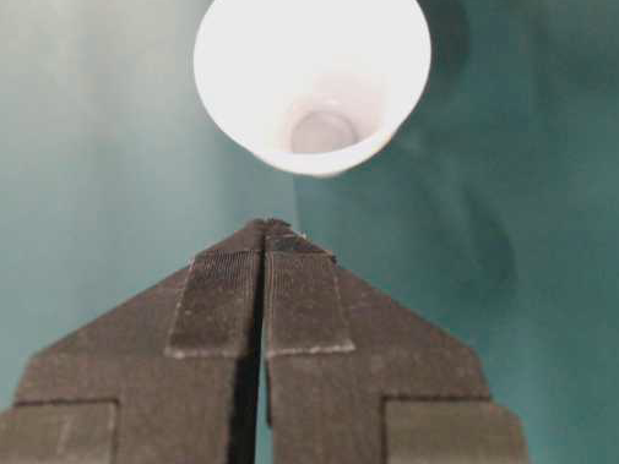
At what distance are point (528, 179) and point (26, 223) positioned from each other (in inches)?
8.38

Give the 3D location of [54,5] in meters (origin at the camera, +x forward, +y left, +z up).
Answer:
(0.373, 0.120, 0.107)

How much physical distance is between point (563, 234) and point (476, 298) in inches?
1.65

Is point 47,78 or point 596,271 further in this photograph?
point 47,78

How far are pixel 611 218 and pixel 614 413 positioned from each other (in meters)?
0.07

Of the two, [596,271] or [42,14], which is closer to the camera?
[596,271]

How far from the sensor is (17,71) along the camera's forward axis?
1.200ft

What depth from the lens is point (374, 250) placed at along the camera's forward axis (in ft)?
1.05

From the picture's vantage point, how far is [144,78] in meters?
0.36

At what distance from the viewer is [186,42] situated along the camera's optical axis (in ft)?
1.17

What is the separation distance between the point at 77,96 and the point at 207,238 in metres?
0.09

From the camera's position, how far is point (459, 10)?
0.34m

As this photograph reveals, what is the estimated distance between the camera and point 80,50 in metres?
0.36

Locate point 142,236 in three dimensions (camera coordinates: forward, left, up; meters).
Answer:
(0.335, 0.070, -0.002)

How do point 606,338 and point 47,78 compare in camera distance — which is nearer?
point 606,338

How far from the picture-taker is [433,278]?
315 millimetres

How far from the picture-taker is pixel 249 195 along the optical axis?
333 millimetres

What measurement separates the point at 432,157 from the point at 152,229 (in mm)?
120

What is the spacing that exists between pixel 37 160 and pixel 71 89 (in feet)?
0.12

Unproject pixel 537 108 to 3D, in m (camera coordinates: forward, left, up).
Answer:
(0.327, -0.093, 0.050)

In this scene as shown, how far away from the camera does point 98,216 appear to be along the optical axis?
1.118ft
